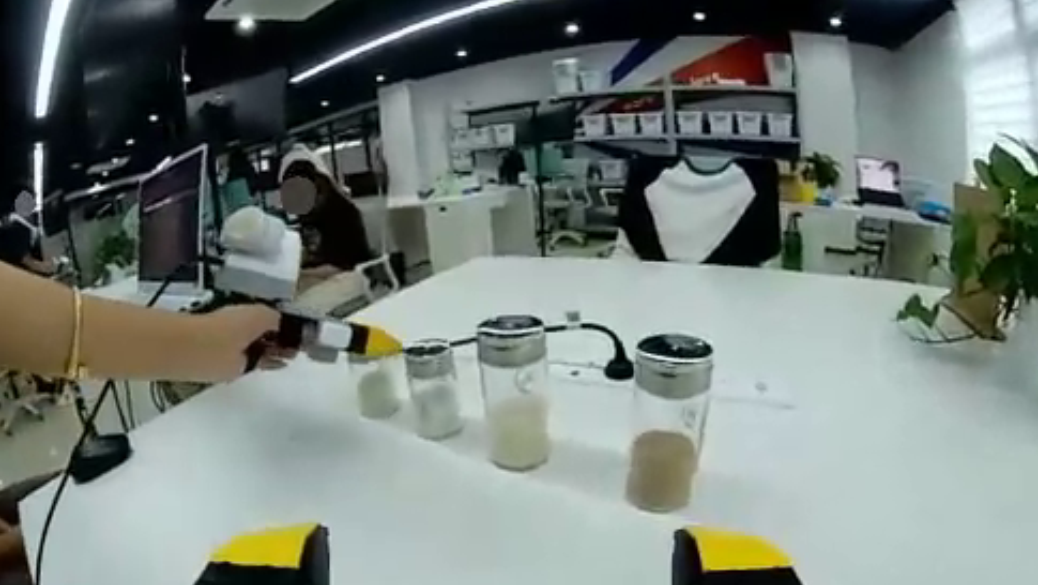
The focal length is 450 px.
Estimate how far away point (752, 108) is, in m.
3.803
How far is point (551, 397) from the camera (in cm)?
49.0
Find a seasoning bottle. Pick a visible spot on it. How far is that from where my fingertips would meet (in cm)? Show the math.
Where the fingertips would meet: pixel (534, 513), depth ≈ 12.8 cm
Seasoning bottle: pixel (512, 341), depth ≈ 33.7 cm
Ahead = object depth - fingertip depth = 33.7 - 12.8 = 20.9 cm
Right of the fingertips ≈ 0.0 cm
Down from the fingertips ≈ -4.6 cm
Distance = √(ahead² + right² + down²) = √(20.9² + 0.0² + (-4.6)²) = 21.4 cm
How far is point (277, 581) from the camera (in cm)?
7.6
